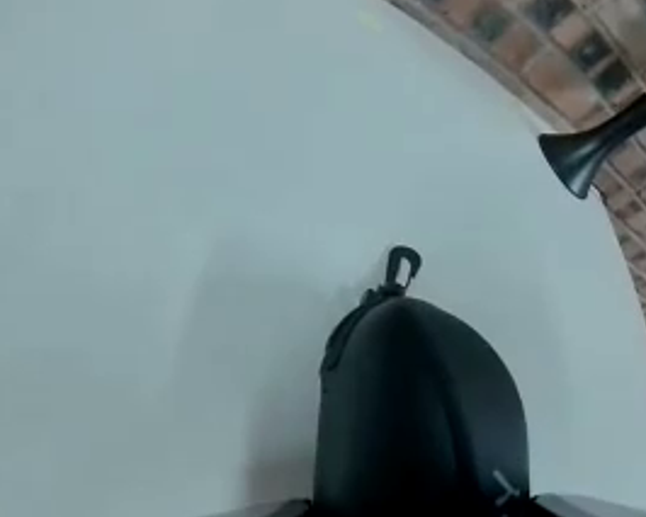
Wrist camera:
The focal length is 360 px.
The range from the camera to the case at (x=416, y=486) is eight centimetres.
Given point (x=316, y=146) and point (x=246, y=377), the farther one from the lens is point (x=316, y=146).
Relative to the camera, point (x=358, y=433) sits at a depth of nine centimetres.
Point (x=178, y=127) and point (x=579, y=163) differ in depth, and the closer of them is point (x=178, y=127).
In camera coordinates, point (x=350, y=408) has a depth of ten centimetres.
